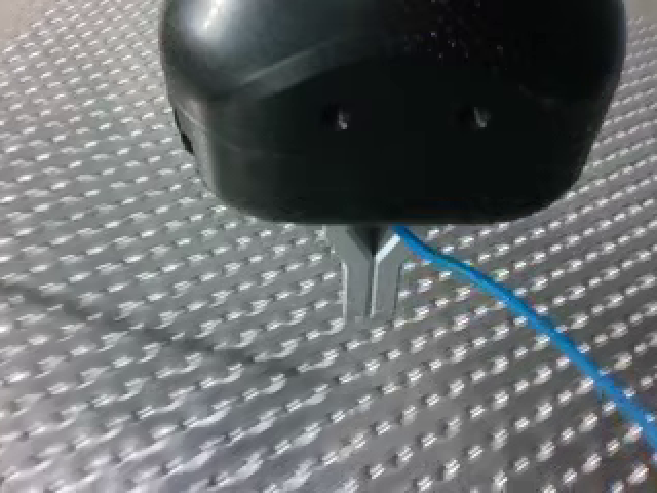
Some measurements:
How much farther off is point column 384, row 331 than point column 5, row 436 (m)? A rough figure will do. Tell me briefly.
Just about 0.06 m.
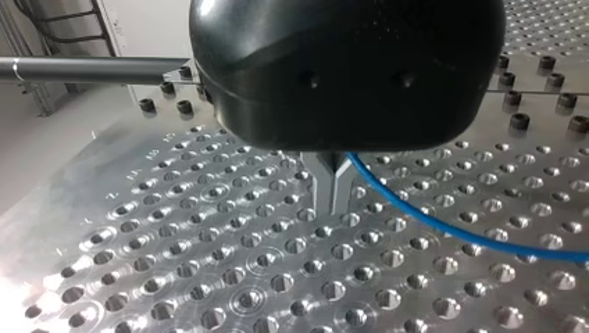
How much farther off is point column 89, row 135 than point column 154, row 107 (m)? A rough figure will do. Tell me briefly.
Just about 1.45 m.
